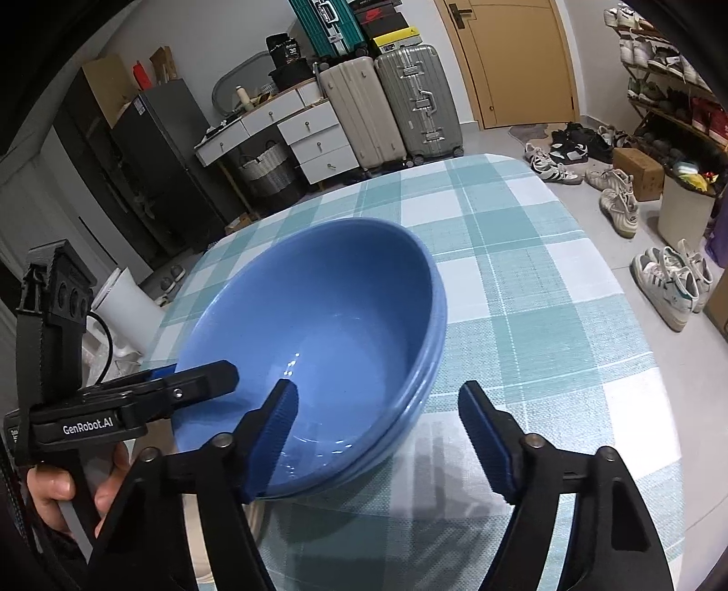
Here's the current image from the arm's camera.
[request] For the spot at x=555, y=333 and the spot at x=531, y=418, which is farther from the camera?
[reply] spot at x=555, y=333
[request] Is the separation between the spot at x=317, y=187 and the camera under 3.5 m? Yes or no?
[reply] yes
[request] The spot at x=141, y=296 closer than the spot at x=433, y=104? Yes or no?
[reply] yes
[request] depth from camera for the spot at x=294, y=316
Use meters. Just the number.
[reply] 0.220
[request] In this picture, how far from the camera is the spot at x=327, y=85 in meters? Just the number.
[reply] 1.235
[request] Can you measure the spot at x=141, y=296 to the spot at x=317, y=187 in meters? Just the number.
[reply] 1.633
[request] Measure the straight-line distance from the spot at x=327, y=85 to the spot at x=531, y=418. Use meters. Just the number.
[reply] 1.840
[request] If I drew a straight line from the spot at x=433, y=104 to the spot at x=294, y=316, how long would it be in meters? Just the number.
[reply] 1.723
